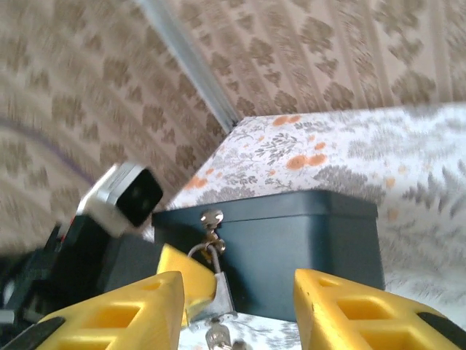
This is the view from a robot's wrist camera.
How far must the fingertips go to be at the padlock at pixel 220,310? Around 3.6 inches, I'd say.
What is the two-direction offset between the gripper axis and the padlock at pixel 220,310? It's 0.4 inches to the left and 2.9 inches down.
